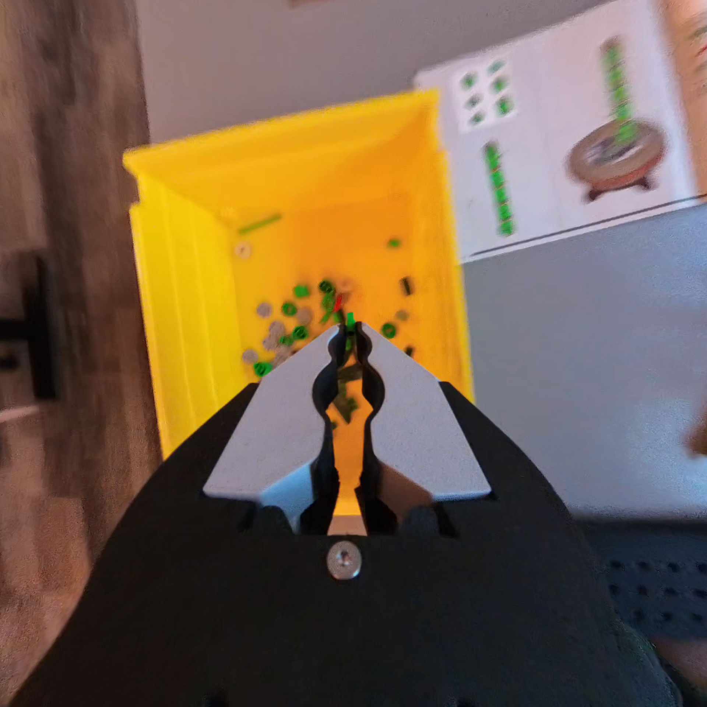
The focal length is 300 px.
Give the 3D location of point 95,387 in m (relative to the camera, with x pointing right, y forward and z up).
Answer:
(-0.994, 1.141, -0.131)

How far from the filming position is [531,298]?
0.268m

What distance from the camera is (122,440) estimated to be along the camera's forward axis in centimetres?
113.9

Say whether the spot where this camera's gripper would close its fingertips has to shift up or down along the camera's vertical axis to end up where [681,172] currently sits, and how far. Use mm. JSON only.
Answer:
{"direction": "up", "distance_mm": 133}

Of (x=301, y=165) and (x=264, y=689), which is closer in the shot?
(x=264, y=689)

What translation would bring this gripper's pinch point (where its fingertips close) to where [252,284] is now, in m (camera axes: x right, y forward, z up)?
(-0.102, 0.147, 0.056)

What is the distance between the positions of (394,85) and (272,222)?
0.548 feet

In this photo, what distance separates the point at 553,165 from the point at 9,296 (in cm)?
177.4

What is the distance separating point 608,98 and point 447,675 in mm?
385

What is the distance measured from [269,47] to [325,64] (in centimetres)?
5.9

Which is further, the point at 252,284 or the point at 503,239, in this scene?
the point at 252,284

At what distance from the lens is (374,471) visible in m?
0.071

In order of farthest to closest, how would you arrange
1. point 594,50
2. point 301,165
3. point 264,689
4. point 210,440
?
point 594,50, point 301,165, point 210,440, point 264,689

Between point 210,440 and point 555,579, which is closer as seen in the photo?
point 555,579

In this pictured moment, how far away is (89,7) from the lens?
1.055m

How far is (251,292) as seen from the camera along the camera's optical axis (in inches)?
11.81

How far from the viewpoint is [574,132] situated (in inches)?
9.97

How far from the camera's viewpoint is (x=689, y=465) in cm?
25.9

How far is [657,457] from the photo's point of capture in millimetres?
262

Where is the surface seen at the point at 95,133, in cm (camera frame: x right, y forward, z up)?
(-94.4, 108.4, 80.4)

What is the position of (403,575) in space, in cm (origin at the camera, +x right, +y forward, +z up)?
(0.8, 4.8, -3.6)

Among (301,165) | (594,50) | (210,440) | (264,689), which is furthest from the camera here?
(594,50)

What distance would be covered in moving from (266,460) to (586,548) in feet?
0.220

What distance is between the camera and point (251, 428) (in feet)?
0.262

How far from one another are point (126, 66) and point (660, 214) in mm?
1621

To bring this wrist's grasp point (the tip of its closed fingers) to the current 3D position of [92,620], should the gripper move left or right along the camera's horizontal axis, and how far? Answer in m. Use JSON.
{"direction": "left", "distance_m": 0.041}

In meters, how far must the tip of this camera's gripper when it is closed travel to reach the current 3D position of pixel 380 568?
0.115
